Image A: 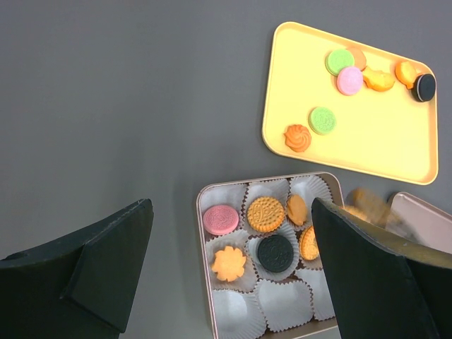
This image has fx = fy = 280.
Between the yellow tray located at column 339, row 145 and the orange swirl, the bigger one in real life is the yellow tray.
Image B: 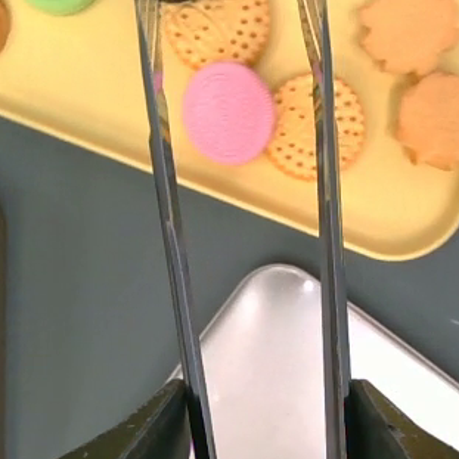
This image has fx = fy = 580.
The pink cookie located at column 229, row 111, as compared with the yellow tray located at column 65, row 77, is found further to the right in the image.
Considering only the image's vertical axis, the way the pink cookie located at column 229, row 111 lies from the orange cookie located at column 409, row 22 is down.
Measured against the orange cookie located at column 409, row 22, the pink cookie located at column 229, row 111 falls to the left in the image.
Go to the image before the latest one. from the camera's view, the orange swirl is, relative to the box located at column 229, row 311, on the right.
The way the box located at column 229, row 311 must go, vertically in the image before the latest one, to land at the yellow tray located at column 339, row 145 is up.
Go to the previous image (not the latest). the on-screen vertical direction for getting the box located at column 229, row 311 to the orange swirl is up
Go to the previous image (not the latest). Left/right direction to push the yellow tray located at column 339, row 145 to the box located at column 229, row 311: left.
